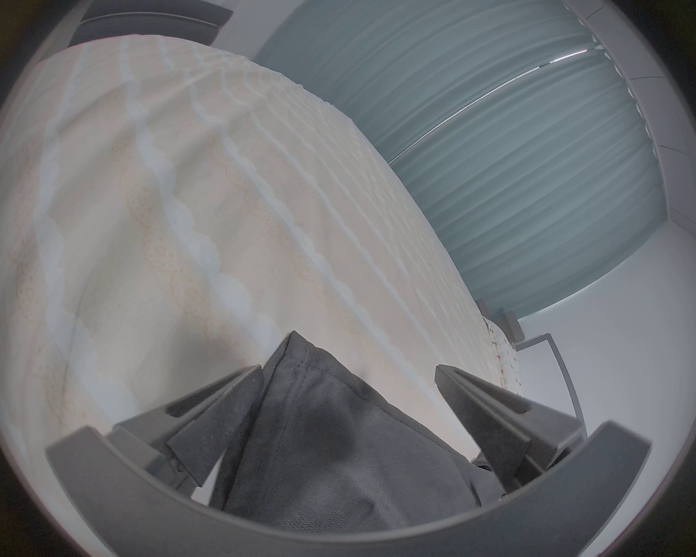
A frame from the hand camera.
Query: So how far away from us is the spot at [311, 361] in this picture? Give it in mm.
Result: 107 mm
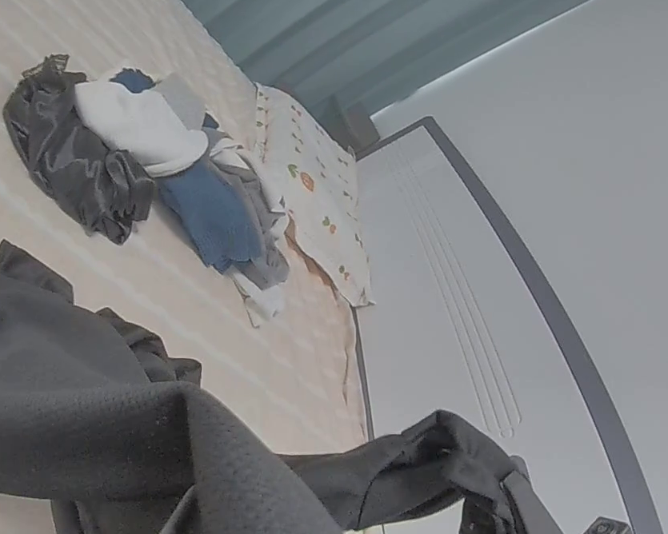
Query: So how far away from us is the spot at [348, 187] in this picture? Give it in mm.
Result: 1304 mm
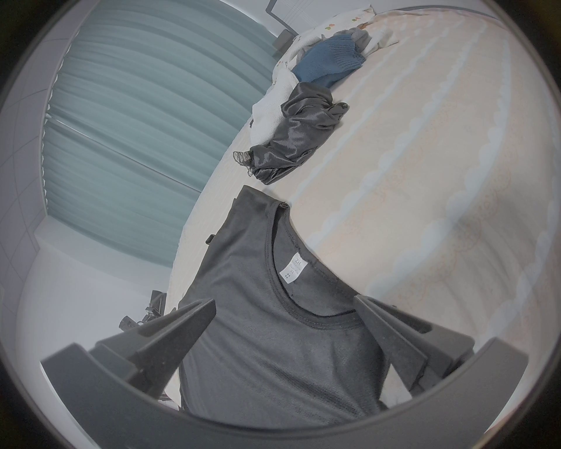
Query: So how far away from us is the spot at [363, 181] in this picture? Give it in mm.
Result: 136 mm
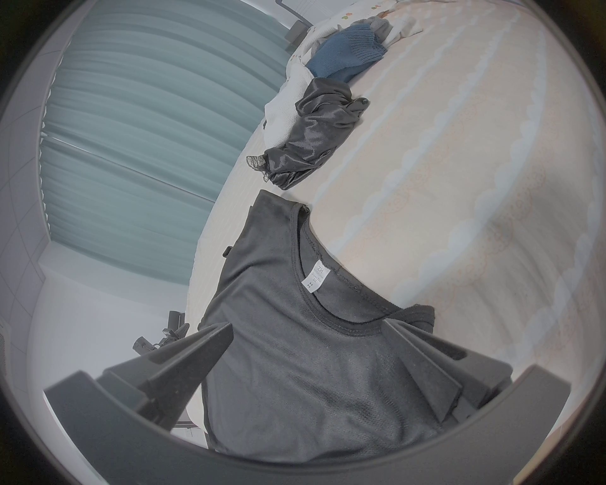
Query: So how far away from us is the spot at [363, 101] in this picture? Give it in mm.
Result: 181 mm
